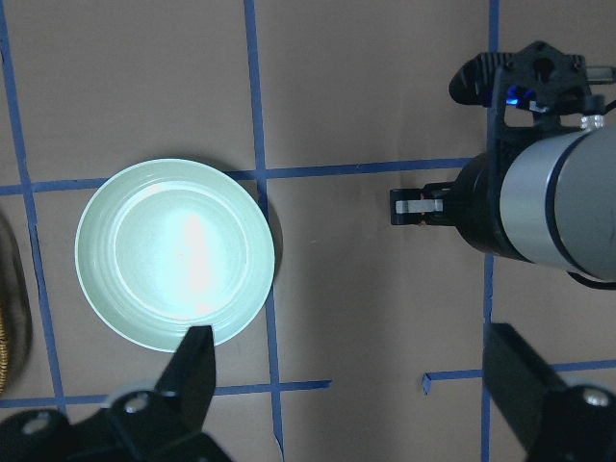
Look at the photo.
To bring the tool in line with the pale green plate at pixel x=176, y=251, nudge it left.
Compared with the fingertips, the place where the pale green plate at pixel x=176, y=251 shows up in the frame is higher.
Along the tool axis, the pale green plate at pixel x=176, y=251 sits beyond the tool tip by 29.8 centimeters.
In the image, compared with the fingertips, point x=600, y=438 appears lower.
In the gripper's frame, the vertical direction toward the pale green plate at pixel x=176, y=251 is down.
